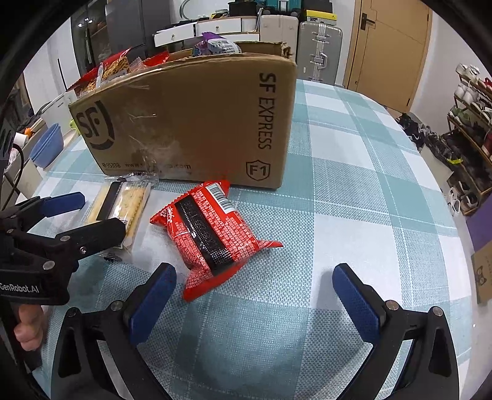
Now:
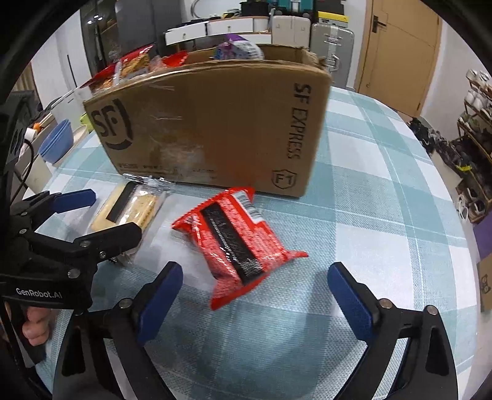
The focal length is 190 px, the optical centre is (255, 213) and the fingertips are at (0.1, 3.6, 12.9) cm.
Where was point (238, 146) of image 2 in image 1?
[210, 139]
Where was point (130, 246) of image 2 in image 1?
[113, 243]
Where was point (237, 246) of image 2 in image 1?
[207, 236]
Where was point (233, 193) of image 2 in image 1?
[207, 186]
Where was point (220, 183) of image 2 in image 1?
[197, 178]
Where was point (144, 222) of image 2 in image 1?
[133, 221]
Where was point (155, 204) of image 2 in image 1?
[140, 203]
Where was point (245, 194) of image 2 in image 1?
[219, 186]
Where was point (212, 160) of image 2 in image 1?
[189, 155]
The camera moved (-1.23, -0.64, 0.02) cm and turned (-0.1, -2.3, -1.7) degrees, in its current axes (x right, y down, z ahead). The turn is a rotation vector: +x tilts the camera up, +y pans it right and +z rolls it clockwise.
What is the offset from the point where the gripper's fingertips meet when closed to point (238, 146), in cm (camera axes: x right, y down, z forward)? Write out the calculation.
Match in image 1: (210, 139)
Lens distortion: too large to triangulate
Depth by eye ≈ 11.8 cm
Right of the camera ≈ -1.1 cm
Down from the camera ≈ -4.4 cm
From the fingertips = (right, down, depth) − fingertips = (-1.1, -4.4, 11.8) − (0.1, 3.6, 12.9) = (-1.2, -8.0, -1.1) cm
If I closed now, would that point be between the fingertips? no
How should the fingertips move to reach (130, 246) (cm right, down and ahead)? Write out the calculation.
Match in image 1: (113, 243)
Lens distortion: too large to triangulate
Depth by eye ≈ 11.6 cm
Right of the camera ≈ -9.2 cm
Down from the camera ≈ 2.5 cm
From the fingertips = (right, down, depth) − fingertips = (-9.2, 2.5, 11.6) − (0.1, 3.6, 12.9) = (-9.3, -1.1, -1.3) cm
If I closed now, would that point be between the fingertips? no
